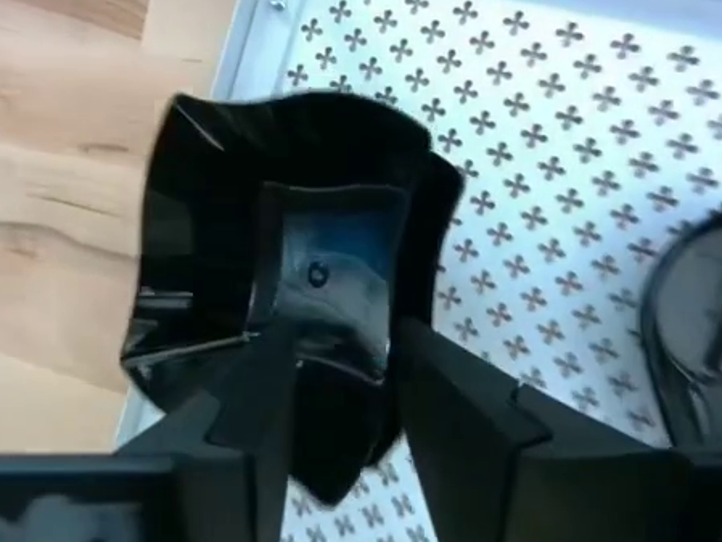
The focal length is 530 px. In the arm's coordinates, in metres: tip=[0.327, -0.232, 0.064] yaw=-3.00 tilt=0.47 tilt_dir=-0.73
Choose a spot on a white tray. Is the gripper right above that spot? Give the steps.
White tray: pixel (615, 90)
Where the gripper would land: (405, 312)
Offset right in the picture ≈ 0.063 m
Offset up in the picture ≈ 0.070 m
Picture right, in the arm's axes = (cos(yaw), sin(yaw)) = (cos(-3.00), sin(-3.00)) = (-0.990, -0.141)
Picture up, in the arm's axes = (-sin(yaw), cos(yaw)) = (0.141, -0.990)
Move = offset right * picture right + offset up * picture up = 0.063 * (-0.990, -0.141) + 0.070 * (0.141, -0.990) = (-0.053, -0.078) m
New position = tip + move = (0.327, -0.232) + (-0.053, -0.078) = (0.274, -0.310) m
Distance to move = sqrt((-0.053)^2 + (-0.078)^2) = 0.094 m
Lined up (within 0.02 m)? 0.094 >= 0.02, so no
